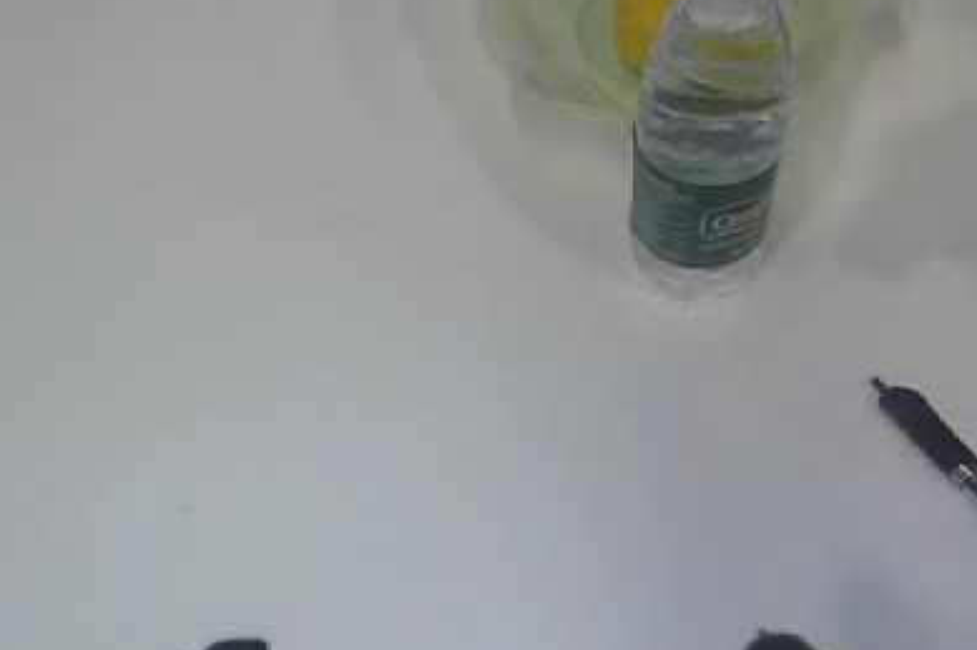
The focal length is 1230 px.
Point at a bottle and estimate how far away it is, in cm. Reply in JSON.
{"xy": [719, 71], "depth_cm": 44.9}
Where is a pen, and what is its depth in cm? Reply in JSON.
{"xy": [905, 405], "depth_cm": 51.1}
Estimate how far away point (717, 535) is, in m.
0.495
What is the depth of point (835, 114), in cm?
60.6
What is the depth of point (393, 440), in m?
0.529
